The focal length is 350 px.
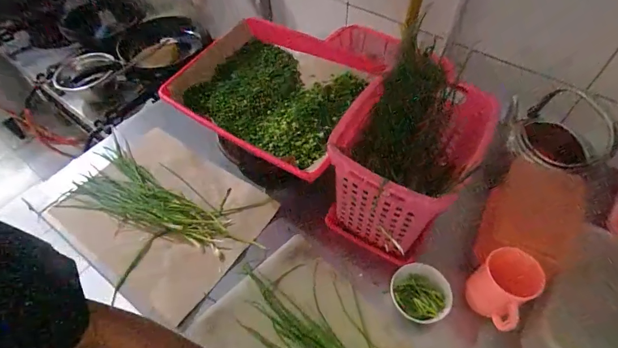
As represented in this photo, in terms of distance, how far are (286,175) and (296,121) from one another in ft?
0.423

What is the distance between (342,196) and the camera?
1.826ft

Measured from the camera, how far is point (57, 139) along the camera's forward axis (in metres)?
1.753

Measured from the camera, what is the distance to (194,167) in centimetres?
75.3

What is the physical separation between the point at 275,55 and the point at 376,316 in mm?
538

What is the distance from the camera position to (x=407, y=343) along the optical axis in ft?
1.797

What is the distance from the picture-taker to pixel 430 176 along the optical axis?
651mm

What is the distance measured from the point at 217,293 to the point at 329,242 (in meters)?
0.211

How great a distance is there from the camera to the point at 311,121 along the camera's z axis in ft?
2.033

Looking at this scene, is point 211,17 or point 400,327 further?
point 211,17

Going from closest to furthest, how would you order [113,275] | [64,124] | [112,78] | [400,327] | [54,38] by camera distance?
[400,327]
[113,275]
[112,78]
[54,38]
[64,124]

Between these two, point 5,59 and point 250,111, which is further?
point 5,59

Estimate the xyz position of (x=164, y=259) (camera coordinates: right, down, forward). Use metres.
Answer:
(-0.260, 0.154, 0.630)

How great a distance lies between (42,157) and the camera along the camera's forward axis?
1826 mm

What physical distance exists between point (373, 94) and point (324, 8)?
32.60 inches

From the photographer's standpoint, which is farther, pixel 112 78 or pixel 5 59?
pixel 5 59

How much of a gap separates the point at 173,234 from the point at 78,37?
42.31 inches

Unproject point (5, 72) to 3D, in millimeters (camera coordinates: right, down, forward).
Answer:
(-1245, -417, 1433)

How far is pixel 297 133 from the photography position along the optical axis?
608 mm

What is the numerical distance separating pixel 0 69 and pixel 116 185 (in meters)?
1.193

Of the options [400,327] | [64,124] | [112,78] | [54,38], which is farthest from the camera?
[64,124]

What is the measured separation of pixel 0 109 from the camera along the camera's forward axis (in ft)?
5.211

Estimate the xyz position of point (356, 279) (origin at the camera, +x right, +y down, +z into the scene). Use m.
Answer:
(0.081, 0.181, 0.598)
